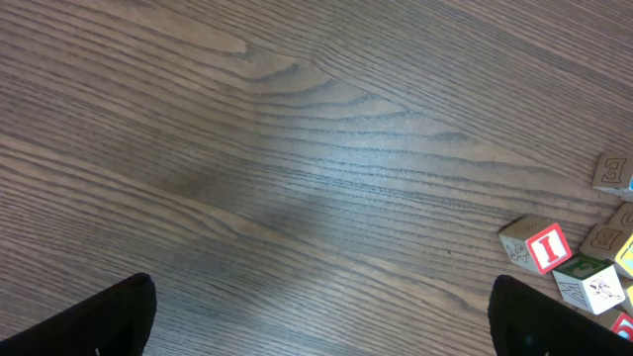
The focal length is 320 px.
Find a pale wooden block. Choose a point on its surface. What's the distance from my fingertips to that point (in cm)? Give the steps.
Where the fingertips would meet: at (314, 292), depth ≈ 9.5 cm
Pale wooden block: at (532, 237), depth ≈ 23.5 cm
Forward = object depth − fingertip depth = 23.5 − 9.5 = 14.0 cm
Right of the fingertips ≈ 16.0 cm
Down from the fingertips ≈ 1.0 cm
Straight-line distance = √(forward² + right² + down²) = √(14.0² + 16.0² + 1.0²) = 21.3 cm
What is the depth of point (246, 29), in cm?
23.7
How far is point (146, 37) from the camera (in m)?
0.228
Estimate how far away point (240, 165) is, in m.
0.239
